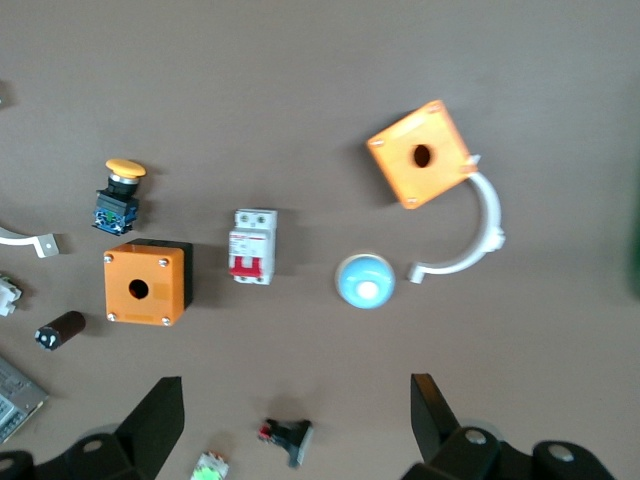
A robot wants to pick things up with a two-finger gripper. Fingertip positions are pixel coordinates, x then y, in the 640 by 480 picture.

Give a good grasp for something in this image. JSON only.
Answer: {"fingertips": [[100, 186], [147, 204]]}

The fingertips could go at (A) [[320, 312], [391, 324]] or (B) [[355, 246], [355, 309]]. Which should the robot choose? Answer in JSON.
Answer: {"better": "B", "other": "misses"}

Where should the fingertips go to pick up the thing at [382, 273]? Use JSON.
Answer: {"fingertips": [[330, 285], [399, 271]]}

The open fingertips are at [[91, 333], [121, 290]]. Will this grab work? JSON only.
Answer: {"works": false, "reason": "misses"}

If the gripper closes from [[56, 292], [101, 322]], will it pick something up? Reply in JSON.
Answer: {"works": false, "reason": "misses"}

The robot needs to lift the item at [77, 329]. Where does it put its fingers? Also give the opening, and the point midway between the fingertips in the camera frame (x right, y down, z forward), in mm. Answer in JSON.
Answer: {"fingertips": [[49, 312], [81, 342]], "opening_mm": 50, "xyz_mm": [-301, 101, 449]}

